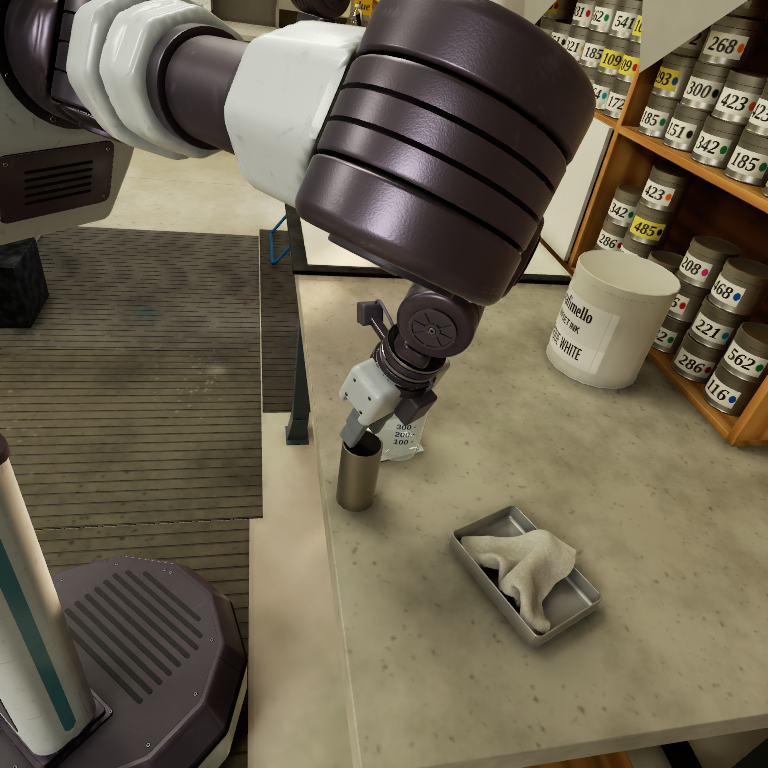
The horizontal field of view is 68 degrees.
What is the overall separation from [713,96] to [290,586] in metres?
1.49

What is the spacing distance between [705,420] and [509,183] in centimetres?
99.6

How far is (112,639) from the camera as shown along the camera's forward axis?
114.8 cm

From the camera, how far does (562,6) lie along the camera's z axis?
1.59 meters

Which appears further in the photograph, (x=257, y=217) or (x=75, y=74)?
(x=257, y=217)

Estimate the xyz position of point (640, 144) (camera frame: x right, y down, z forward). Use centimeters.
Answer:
(54.0, -50.4, 120.4)

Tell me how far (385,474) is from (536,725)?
35.9 cm

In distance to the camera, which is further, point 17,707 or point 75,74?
point 17,707

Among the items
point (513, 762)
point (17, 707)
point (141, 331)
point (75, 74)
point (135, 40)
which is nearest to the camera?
point (135, 40)

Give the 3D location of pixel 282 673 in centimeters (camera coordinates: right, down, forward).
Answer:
(-24.7, 70.5, 139.2)

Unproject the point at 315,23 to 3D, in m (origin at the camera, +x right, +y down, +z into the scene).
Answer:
(-0.032, -0.167, 0.266)

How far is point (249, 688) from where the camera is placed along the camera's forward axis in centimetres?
135.5

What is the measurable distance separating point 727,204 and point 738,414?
1.490ft

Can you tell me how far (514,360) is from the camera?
1.11 meters

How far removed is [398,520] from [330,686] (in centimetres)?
84.9

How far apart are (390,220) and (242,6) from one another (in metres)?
5.52

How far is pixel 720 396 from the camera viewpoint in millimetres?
1021

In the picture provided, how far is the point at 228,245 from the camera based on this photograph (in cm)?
323.8

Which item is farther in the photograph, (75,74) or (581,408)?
(581,408)

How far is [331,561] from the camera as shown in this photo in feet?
2.32

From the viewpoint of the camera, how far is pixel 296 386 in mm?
1908

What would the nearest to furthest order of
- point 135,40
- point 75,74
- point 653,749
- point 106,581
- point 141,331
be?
point 135,40 → point 75,74 → point 106,581 → point 653,749 → point 141,331

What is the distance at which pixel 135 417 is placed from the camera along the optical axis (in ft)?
6.66
